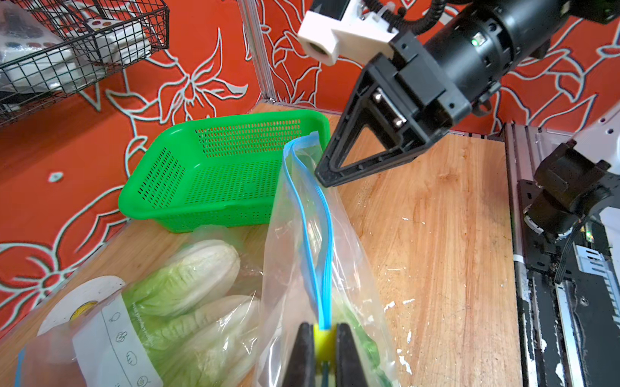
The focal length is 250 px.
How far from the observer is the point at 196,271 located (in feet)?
1.162

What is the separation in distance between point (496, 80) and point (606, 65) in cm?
59.9

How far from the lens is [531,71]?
53.3 centimetres

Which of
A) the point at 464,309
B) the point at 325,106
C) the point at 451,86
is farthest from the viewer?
the point at 325,106

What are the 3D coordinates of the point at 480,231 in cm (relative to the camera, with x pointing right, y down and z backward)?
(30.6, 6.4, -42.9)

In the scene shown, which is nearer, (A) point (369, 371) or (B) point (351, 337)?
(B) point (351, 337)

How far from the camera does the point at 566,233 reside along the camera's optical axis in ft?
1.272

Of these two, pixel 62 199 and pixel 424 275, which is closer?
pixel 424 275

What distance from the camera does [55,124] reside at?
45.1 cm

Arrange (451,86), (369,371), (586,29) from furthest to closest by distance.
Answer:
(586,29) > (369,371) > (451,86)

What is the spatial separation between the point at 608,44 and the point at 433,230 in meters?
0.502

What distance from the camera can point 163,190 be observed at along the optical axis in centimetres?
54.4

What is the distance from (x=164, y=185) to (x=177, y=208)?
161mm

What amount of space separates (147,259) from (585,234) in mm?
775

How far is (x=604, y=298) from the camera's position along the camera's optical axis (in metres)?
0.332

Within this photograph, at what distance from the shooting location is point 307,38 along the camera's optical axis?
0.654ft

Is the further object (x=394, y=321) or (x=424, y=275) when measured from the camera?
(x=424, y=275)

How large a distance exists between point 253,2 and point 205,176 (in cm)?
48.6

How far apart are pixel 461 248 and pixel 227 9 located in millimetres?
777

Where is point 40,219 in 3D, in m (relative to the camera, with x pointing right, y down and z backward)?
(-0.449, 0.042, -0.462)

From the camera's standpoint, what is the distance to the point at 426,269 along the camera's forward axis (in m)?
0.401

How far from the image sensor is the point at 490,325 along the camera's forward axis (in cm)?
33.4

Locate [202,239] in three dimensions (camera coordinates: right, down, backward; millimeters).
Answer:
(-168, 68, -416)
